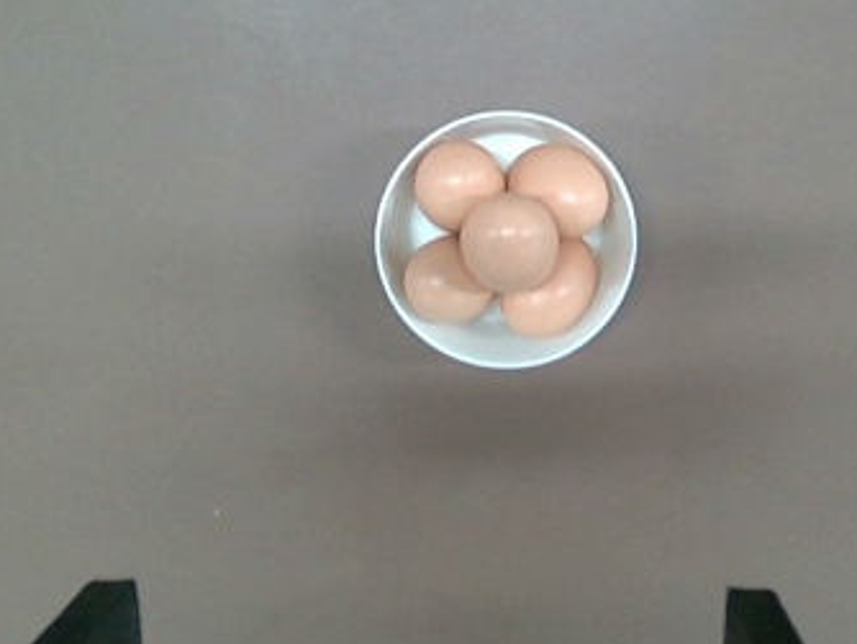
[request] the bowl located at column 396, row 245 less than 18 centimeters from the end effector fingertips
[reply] Nope.
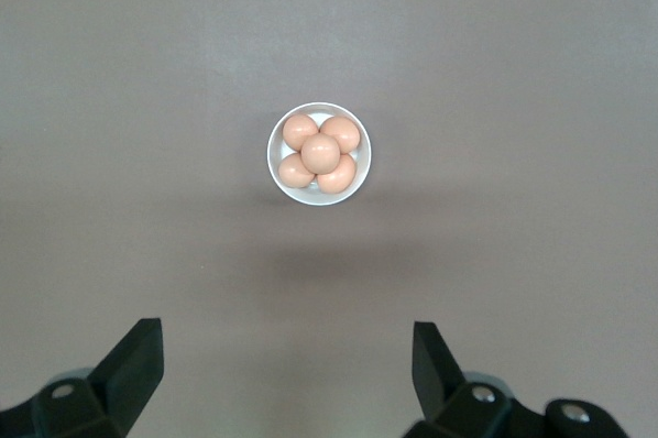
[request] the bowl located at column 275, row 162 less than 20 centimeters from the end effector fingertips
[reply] Nope.
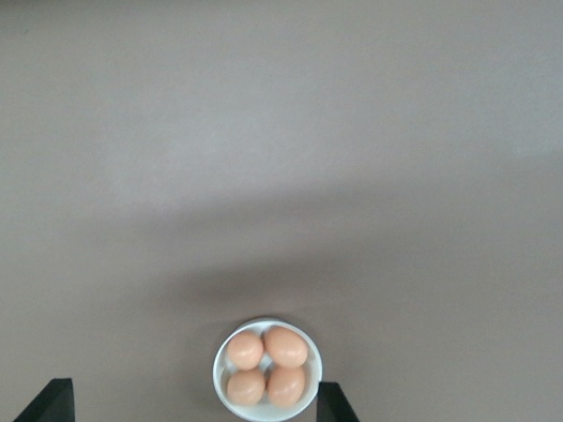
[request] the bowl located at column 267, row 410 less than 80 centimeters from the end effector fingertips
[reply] Yep.
